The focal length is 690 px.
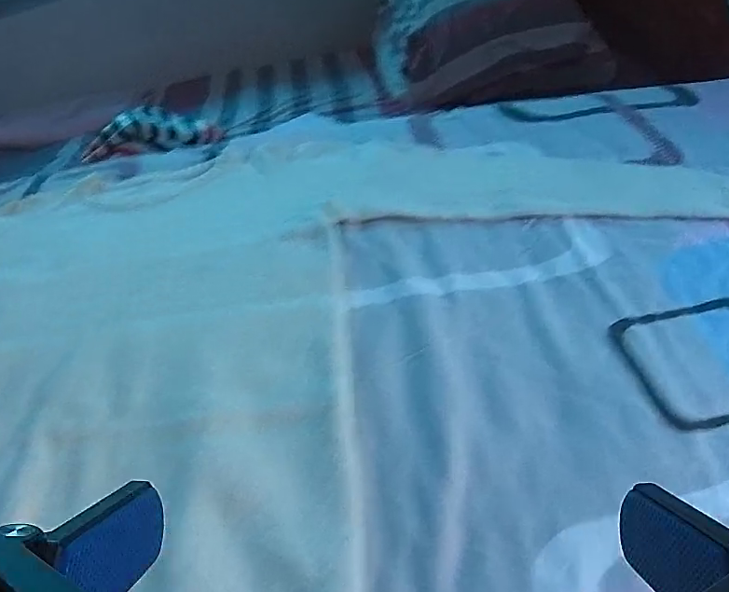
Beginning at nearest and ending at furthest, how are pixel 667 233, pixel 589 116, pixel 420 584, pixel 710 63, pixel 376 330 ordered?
pixel 420 584 < pixel 376 330 < pixel 667 233 < pixel 589 116 < pixel 710 63

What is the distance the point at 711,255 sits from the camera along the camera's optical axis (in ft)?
1.59

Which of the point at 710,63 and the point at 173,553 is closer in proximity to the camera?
the point at 173,553

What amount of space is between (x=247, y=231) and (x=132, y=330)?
0.15 m

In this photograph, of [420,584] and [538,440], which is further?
[538,440]

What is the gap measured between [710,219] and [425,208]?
0.24 m

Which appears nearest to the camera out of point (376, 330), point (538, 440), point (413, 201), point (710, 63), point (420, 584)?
point (420, 584)

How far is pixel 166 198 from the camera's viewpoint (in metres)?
0.67

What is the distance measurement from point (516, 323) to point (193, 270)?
10.08 inches

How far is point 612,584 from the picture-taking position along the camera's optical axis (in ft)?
0.91

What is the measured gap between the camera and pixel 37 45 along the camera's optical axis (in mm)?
2024

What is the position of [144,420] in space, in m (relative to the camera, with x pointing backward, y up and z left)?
(-0.398, -0.074, 0.132)

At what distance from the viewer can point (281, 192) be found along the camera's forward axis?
642 millimetres

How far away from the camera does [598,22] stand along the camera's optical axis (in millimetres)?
1831

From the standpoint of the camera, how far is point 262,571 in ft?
0.99

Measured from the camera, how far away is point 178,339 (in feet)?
1.52

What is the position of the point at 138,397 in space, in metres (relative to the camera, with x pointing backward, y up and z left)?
(-0.416, -0.063, 0.142)

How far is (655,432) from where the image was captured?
1.147ft

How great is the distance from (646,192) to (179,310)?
40.3 cm

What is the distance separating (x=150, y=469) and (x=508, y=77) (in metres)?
1.42

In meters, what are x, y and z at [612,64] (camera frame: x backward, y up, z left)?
(-1.582, 0.578, -0.611)

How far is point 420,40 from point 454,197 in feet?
3.76

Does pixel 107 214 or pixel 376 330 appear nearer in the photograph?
pixel 376 330
